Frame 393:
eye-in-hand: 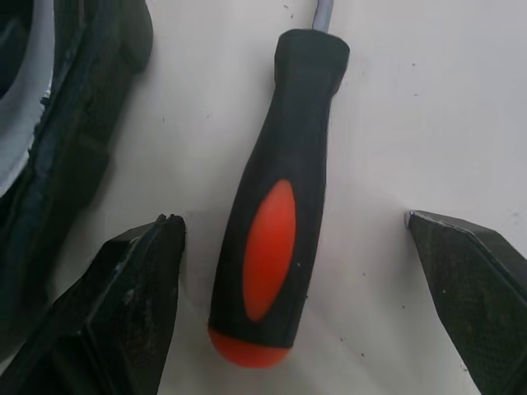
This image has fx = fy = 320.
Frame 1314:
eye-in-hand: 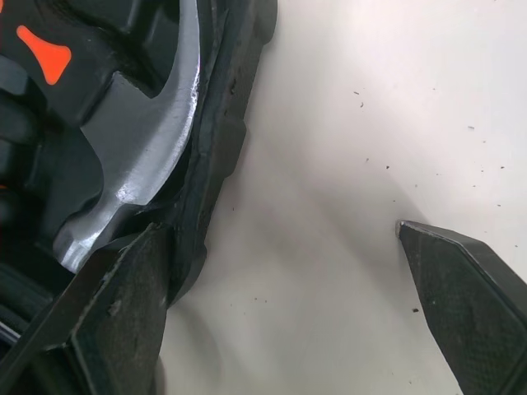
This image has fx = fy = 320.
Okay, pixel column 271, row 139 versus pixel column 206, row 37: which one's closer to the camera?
Pixel column 206, row 37 is closer to the camera.
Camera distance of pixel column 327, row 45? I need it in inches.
4.1 in or so.
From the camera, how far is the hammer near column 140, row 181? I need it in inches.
I'd say 3.6 in.
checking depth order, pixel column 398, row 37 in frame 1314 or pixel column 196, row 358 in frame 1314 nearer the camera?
I'd say pixel column 398, row 37 in frame 1314.
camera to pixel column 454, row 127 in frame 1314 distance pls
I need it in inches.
About 3.8 in.
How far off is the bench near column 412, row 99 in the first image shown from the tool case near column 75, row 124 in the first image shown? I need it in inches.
Estimated: 3.9 in.
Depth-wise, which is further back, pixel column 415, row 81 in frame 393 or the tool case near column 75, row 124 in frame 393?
Pixel column 415, row 81 in frame 393, it's more distant.
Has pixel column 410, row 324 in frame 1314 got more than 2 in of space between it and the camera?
yes
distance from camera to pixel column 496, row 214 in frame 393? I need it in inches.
Maybe 3.9 in.
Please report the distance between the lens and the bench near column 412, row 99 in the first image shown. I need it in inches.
That's 4.2 in.
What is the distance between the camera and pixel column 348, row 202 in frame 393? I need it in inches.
Pixel column 348, row 202 in frame 393 sits about 4.0 in away.
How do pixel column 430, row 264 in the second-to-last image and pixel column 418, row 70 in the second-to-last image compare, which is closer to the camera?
It looks like pixel column 430, row 264 in the second-to-last image is nearer.
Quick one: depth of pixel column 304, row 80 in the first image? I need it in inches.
It's 3.6 in away.
